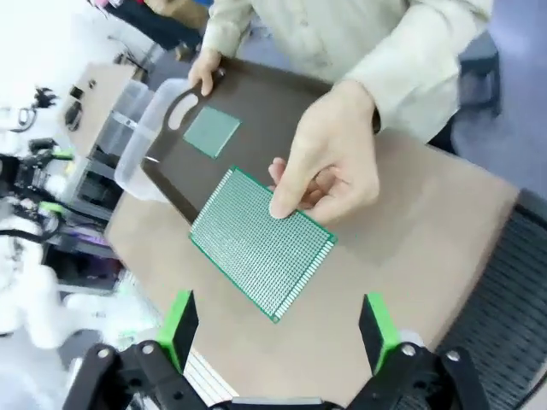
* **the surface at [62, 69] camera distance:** 2058mm.
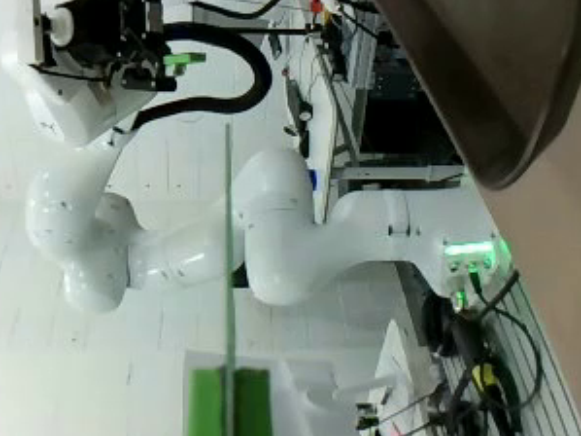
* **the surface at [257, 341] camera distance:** 3225mm.
